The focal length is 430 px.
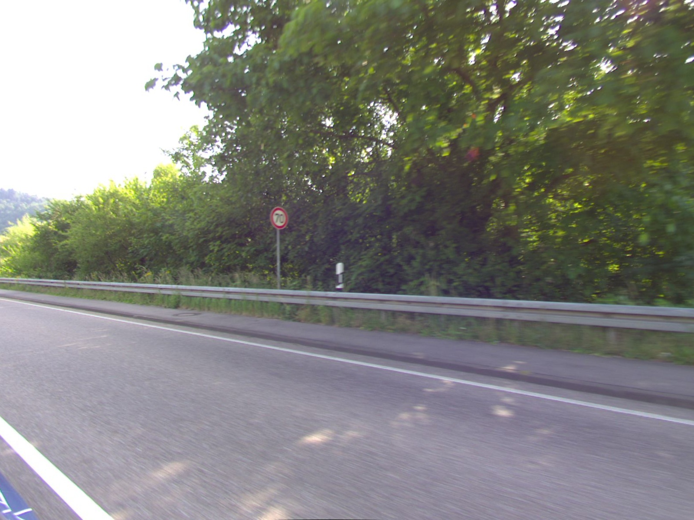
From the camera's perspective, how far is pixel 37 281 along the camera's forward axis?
26.9 metres

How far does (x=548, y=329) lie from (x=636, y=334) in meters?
1.13

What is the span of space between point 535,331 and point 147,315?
1015 centimetres

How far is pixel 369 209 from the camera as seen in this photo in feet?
32.4

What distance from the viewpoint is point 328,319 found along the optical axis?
9.52 metres

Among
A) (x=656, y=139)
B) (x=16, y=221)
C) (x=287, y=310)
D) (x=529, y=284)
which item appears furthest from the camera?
(x=16, y=221)

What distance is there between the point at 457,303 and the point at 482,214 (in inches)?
121

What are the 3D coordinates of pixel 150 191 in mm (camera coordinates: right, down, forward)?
(-10022, -3400, 21740)

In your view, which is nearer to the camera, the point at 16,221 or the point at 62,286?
the point at 62,286

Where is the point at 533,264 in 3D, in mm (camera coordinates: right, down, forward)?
(3645, 75, 8617)

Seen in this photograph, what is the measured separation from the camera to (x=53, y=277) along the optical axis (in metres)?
24.1

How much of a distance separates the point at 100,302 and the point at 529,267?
1591cm

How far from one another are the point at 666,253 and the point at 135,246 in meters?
21.0

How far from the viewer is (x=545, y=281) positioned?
8428 mm

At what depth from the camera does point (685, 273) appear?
7938mm

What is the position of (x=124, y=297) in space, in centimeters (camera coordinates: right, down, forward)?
(-858, 142, 1641)

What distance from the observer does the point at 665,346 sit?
5889 millimetres

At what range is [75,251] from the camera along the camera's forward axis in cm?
2413

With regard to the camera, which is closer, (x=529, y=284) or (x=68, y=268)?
(x=529, y=284)

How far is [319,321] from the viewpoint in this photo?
9713 millimetres

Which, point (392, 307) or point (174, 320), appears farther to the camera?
point (174, 320)

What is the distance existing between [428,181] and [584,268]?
3.33 m

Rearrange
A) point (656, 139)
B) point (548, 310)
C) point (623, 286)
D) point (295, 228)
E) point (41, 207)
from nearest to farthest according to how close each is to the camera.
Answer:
1. point (548, 310)
2. point (656, 139)
3. point (623, 286)
4. point (295, 228)
5. point (41, 207)
